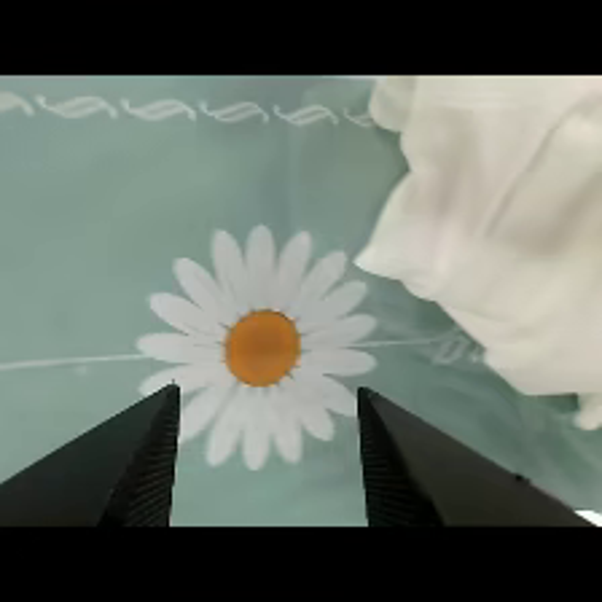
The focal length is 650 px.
Input: depth from camera for point column 509, row 127
Use inches.
Output: 13.0 inches
Input: How far does the camera sit from point column 342, row 178 (inches)?
Output: 12.4 inches
Input: Along the viewing direction, how far away is point column 127, row 237 (inches)?
Output: 11.4 inches
Input: How much distance lies between point column 221, row 103 and point column 127, row 237, point to point (inches)?
Output: 3.0 inches
Input: Depth estimate for point column 243, row 468, please. Use inches.
Output: 12.4 inches
Input: Is point column 221, row 103 out past 8 inches from the camera?
Output: yes
